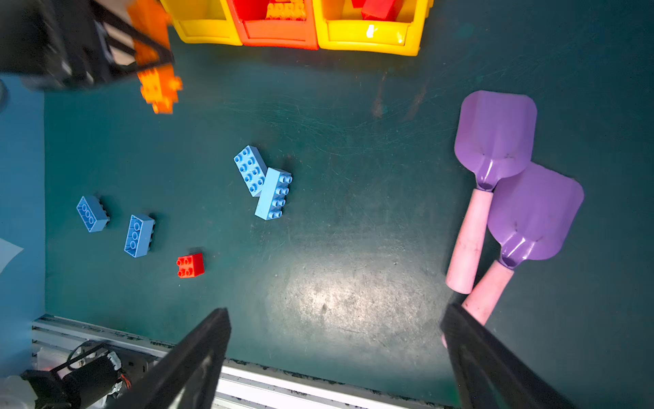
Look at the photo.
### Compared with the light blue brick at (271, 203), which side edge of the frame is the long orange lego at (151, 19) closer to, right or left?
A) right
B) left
B

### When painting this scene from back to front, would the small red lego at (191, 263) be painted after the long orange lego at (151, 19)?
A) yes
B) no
B

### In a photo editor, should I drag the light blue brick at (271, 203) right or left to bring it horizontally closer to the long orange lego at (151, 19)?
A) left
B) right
A

